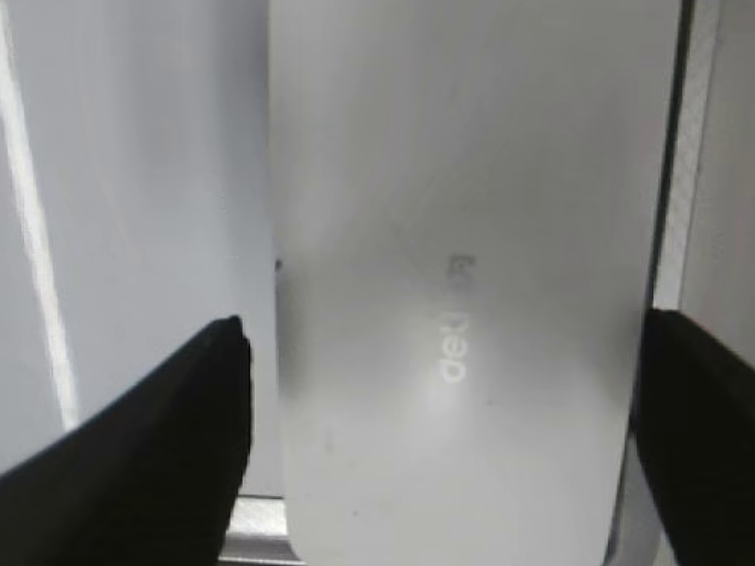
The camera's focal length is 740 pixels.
the eraser at (x=469, y=238) lateral displacement from the jaws = right: 0.5 centimetres
forward end effector travel left to the eraser at (x=469, y=238) = 1.2 centimetres
